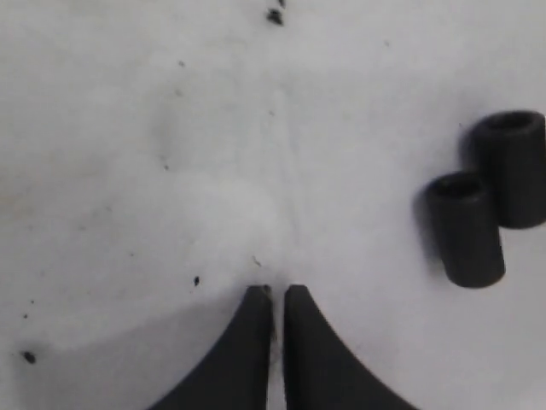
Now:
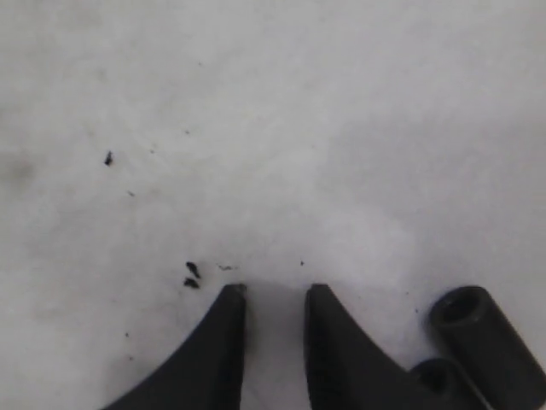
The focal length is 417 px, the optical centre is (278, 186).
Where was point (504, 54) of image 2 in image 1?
out of view
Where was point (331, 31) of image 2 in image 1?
out of view
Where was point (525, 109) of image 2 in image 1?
out of view
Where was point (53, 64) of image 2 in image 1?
out of view
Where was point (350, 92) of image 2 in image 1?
out of view
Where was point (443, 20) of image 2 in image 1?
out of view
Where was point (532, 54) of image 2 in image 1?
out of view
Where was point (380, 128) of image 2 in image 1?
out of view
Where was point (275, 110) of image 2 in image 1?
out of view
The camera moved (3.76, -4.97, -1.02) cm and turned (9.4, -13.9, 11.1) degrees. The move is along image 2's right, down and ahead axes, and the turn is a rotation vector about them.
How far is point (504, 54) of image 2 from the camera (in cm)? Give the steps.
Same point in image 1: out of view, so can't triangulate
Depth by eye ~ 11.8 cm
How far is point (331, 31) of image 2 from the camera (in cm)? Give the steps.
Same point in image 1: out of view, so can't triangulate
Depth by eye ~ 11.4 cm
